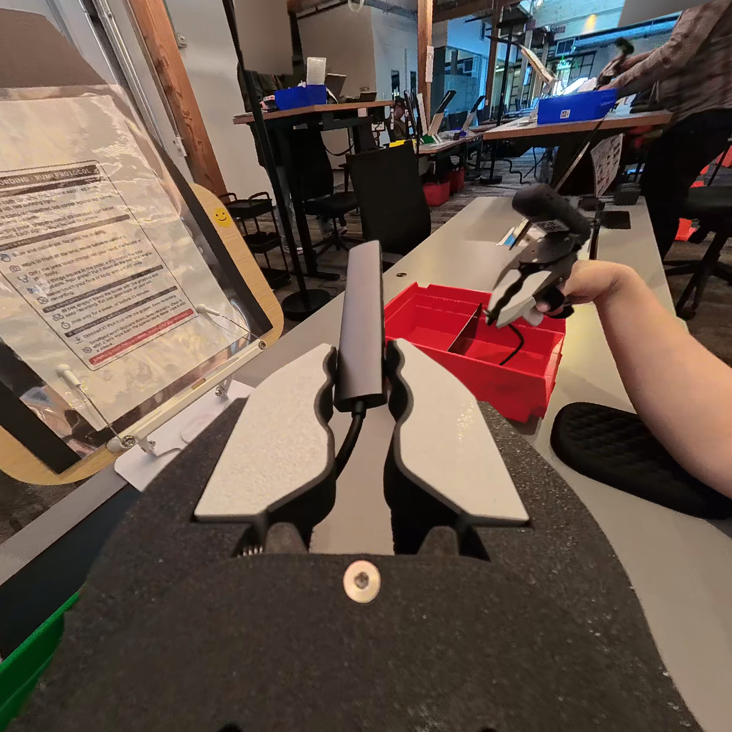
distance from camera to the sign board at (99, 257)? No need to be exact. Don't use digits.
Thirty-two centimetres.
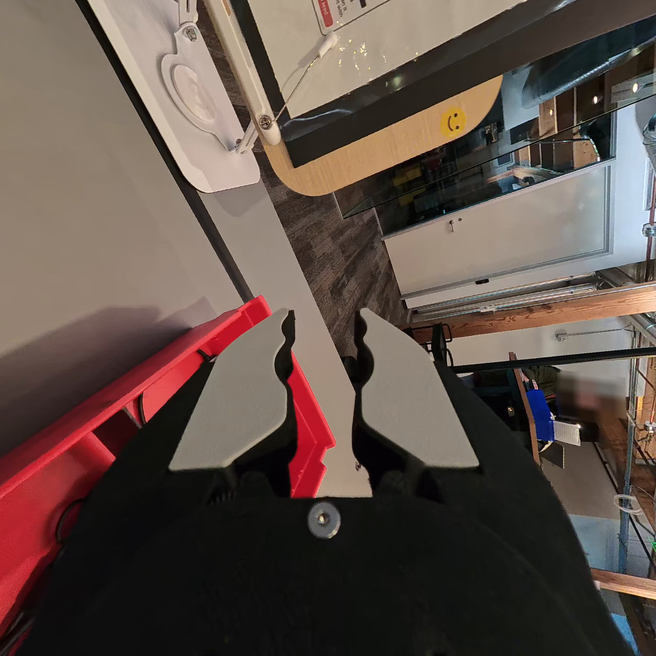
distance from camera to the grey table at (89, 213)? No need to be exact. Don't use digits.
Twenty-four centimetres.
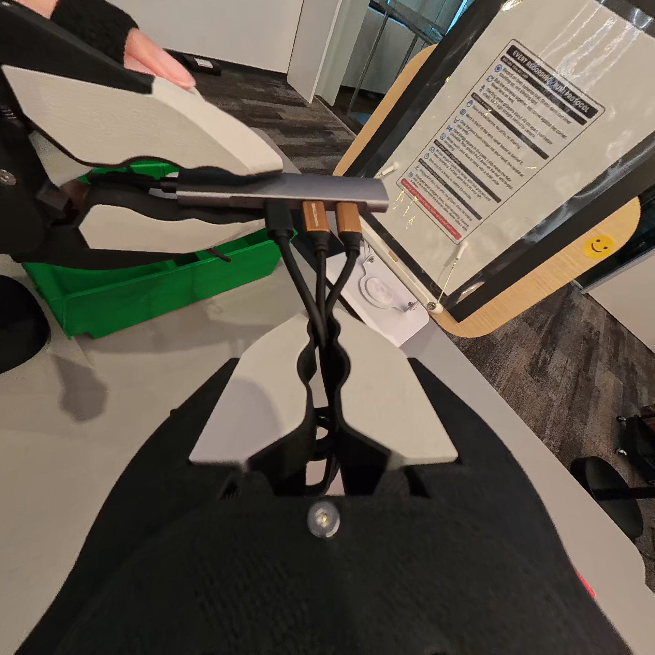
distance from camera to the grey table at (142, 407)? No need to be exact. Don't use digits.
Thirty-one centimetres.
